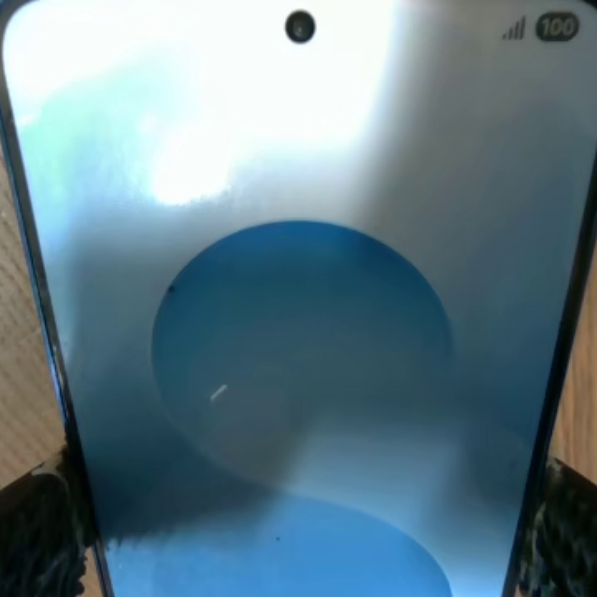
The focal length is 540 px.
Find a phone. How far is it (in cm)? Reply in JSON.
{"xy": [309, 168], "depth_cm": 7.0}
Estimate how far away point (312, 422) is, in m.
0.08
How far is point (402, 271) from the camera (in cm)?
7.5
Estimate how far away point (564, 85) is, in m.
0.06
